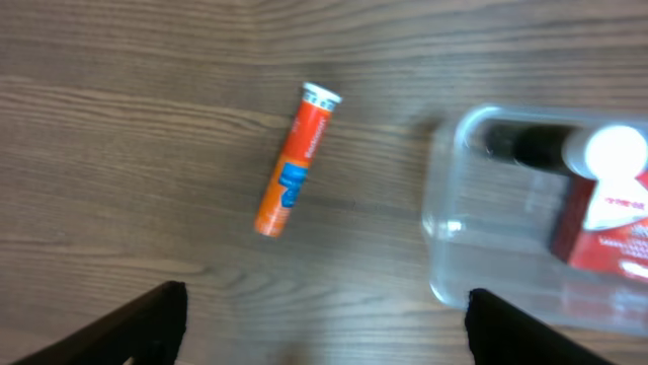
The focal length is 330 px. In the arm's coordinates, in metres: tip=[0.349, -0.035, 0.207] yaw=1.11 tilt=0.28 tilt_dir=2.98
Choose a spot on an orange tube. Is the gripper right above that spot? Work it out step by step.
Orange tube: at (320, 100)
Where the gripper would land: (344, 177)
Offset right in the image ≈ -0.019 m
Offset up in the image ≈ 0.066 m
Image right, in the arm's axes = (cos(yaw), sin(yaw)) = (cos(1.11), sin(1.11)) = (0.445, 0.896)
Image up, in the arm's axes = (-sin(yaw), cos(yaw)) = (-0.896, 0.445)
Move = offset right × image right + offset up × image up = -0.019 × (0.445, 0.896) + 0.066 × (-0.896, 0.445) = (-0.068, 0.012) m
Target = tip + move = (0.349, -0.035) + (-0.068, 0.012) = (0.281, -0.023) m
Distance to move = √((-0.068)² + 0.012²) = 0.069 m
Lined up (within 0.02 m)? 0.069 ≥ 0.02, so no
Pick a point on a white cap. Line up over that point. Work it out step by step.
White cap: at (605, 150)
Where the gripper would land: (344, 177)
Offset right in the image ≈ 0.141 m
Offset up in the image ≈ 0.038 m
Image right, in the arm's axes = (cos(yaw), sin(yaw)) = (cos(1.11), sin(1.11)) = (0.445, 0.896)
Image up, in the arm's axes = (-sin(yaw), cos(yaw)) = (-0.896, 0.445)
Move = offset right × image right + offset up × image up = 0.141 × (0.445, 0.896) + 0.038 × (-0.896, 0.445) = (0.029, 0.143) m
Target = tip + move = (0.349, -0.035) + (0.029, 0.143) = (0.378, 0.108) m
Distance to move = √(0.029² + 0.143²) = 0.146 m
Lined up already (within 0.02 m)? 0.146 ≥ 0.02, so no
